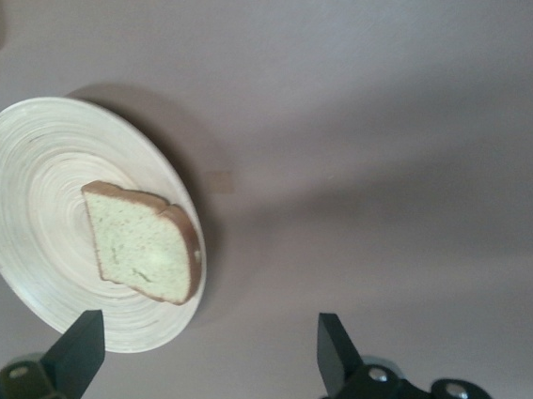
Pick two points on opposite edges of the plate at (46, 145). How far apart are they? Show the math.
Real size ≈ 29.3 cm
Opposite edges: (3, 110), (174, 337)
Size in the image = √((174 − 3)² + (337 − 110)²) = 284 px
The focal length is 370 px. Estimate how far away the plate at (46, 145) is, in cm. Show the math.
Distance = focal length × real size / size in the image = 370 × 29.3 / 284 = 38.2 cm
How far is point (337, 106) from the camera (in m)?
0.30
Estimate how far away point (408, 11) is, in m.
0.26
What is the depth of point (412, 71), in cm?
27.3
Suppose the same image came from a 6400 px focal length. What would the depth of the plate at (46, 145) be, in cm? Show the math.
Distance = focal length × real size / size in the image = 6400 × 29.3 / 284 = 660.3 cm
